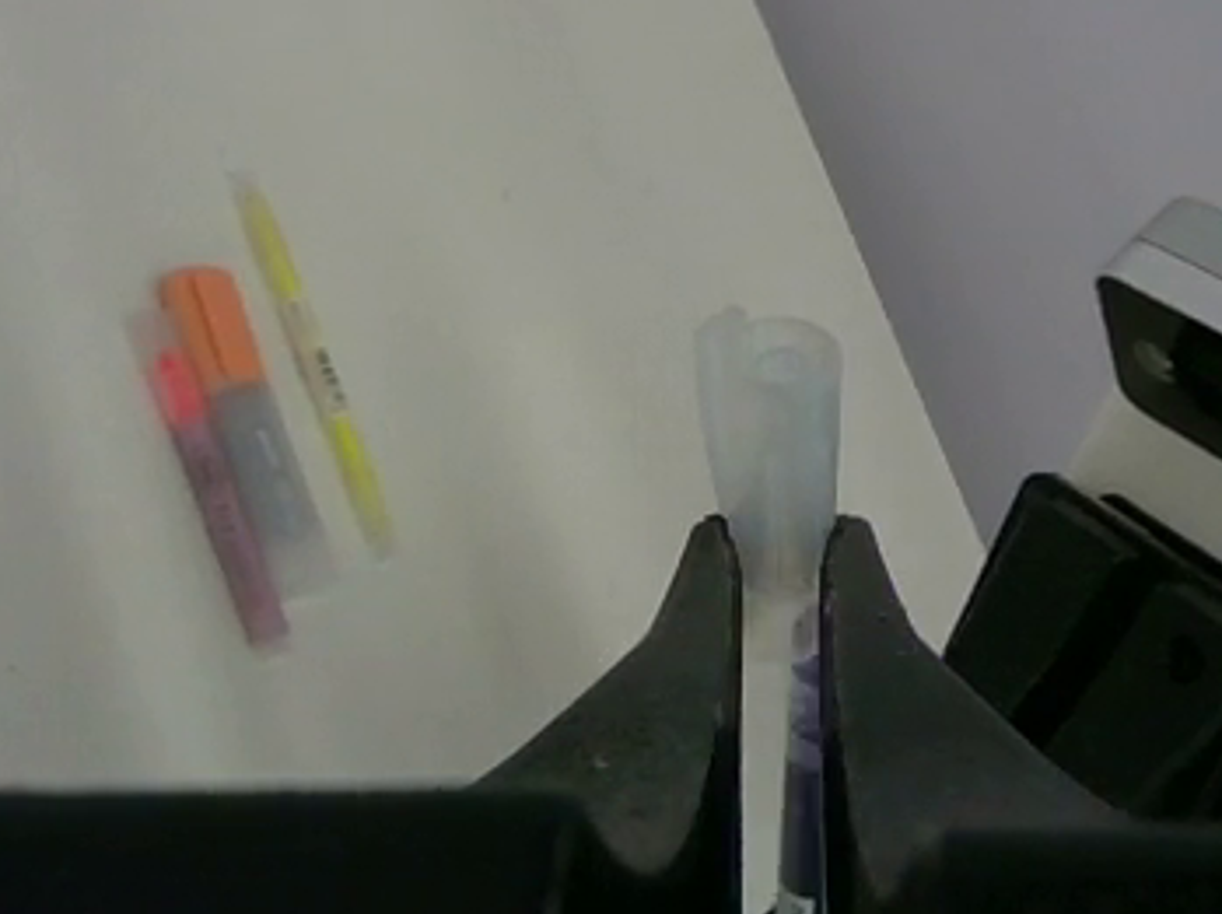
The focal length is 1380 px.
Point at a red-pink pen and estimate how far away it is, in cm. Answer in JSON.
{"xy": [183, 400], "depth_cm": 44.3}
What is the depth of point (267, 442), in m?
0.452
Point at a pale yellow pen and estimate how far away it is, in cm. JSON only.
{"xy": [267, 243], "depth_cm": 49.9}
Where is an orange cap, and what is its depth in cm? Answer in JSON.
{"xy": [204, 306], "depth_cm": 45.4}
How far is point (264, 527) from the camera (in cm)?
44.2
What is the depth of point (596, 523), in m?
0.574
